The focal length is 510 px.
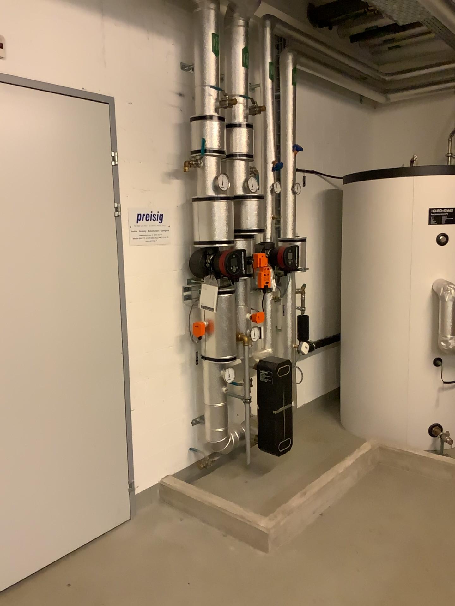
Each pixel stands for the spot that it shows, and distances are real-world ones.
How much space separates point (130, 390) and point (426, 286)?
2080mm

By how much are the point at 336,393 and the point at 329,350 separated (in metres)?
0.37

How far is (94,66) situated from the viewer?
2439 mm

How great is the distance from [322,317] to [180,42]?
232 cm

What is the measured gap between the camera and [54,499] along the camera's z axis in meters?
2.42

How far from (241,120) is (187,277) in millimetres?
984

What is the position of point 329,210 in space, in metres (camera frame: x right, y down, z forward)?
(0.83, -0.69, 4.09)

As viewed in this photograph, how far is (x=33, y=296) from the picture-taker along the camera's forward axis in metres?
2.25

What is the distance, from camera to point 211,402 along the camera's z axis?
10.7ft

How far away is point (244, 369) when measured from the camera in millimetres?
3039

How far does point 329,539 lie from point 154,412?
1155 mm

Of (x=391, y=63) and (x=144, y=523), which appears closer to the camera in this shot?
(x=144, y=523)

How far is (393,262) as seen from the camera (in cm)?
347

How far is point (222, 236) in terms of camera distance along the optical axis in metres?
3.03

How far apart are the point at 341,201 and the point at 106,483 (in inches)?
102

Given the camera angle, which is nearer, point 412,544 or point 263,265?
point 412,544

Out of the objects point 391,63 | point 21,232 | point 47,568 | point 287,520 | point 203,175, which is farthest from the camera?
point 391,63

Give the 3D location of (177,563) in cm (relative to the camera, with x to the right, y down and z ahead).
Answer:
(-23, 127, 240)

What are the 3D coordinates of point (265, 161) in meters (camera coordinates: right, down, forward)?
(0.25, -0.87, 3.24)

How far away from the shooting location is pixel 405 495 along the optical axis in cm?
296

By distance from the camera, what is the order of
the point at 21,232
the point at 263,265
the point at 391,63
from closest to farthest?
the point at 21,232 < the point at 263,265 < the point at 391,63

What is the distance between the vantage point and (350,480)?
3068mm

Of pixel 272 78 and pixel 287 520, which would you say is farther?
pixel 272 78
